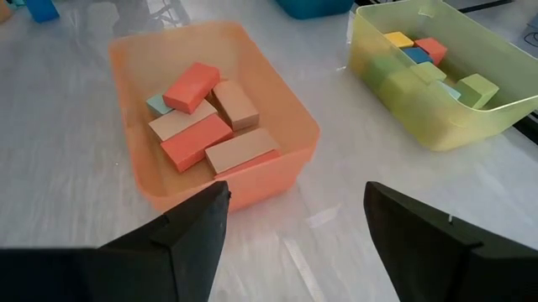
Straight-line from the fingertips, is the orange plastic tray at (152, 57) at most 12 centimeters away?
a. No b. Yes
Answer:
a.
Horizontal position check: is the green cube at (477, 89) right or left of the orange plastic tray at (152, 57) in the image?
a. left b. right
Answer:
b.
